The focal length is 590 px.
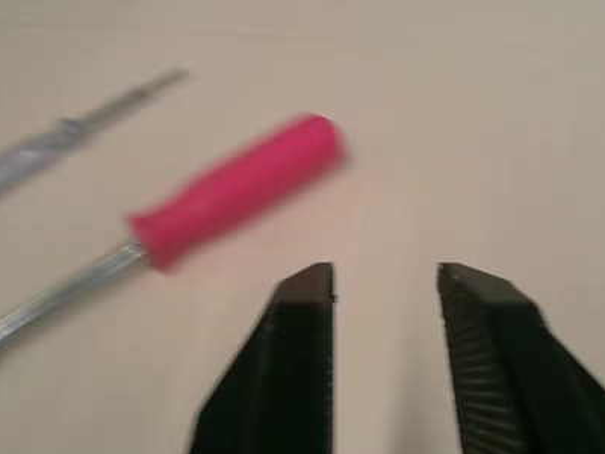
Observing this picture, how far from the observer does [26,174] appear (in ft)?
0.802

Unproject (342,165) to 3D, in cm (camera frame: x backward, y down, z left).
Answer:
(-22.9, -2.4, -1.5)

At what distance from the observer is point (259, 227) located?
0.208 metres

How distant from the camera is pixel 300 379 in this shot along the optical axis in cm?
6.8

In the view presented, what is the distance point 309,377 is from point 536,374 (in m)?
0.026

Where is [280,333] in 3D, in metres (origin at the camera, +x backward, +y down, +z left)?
(-0.075, 0.014, 0.003)

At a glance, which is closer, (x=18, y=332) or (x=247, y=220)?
(x=18, y=332)

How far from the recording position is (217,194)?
20.6cm

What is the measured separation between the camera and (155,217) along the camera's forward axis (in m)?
0.200

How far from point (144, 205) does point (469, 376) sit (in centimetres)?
16.7

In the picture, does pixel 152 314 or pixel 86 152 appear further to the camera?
pixel 86 152

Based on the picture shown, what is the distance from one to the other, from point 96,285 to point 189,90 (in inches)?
4.89

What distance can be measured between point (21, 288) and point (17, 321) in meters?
0.019

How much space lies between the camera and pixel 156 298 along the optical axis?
0.624 feet

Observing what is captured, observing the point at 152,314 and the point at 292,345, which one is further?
the point at 152,314

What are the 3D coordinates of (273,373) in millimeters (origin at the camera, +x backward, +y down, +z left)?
(-69, 17, 3)

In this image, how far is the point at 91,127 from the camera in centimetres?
26.7

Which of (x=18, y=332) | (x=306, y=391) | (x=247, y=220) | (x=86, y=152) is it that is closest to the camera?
(x=306, y=391)

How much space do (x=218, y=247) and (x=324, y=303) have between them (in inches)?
4.98

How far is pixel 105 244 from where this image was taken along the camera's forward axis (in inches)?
8.32

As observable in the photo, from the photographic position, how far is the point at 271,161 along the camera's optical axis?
214 mm

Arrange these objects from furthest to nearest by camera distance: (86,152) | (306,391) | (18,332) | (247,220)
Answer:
1. (86,152)
2. (247,220)
3. (18,332)
4. (306,391)
